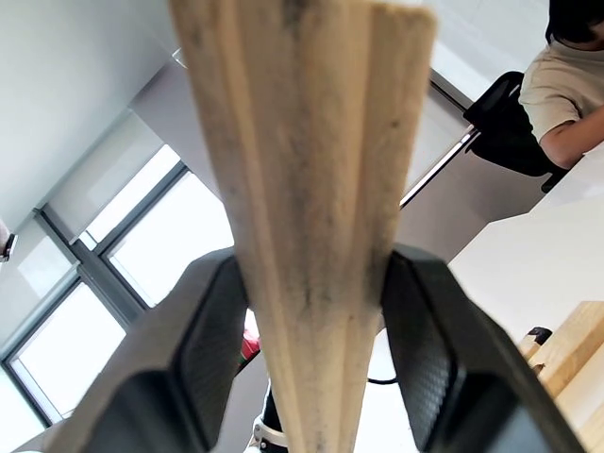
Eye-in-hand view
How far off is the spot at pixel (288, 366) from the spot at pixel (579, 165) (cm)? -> 91cm
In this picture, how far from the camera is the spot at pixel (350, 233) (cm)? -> 7cm
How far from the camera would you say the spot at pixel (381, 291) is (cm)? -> 9cm
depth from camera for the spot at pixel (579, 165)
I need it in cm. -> 68cm
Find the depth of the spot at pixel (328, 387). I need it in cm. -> 11cm
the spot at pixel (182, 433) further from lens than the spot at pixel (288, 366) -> No
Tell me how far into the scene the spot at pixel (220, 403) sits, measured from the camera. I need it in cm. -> 7cm
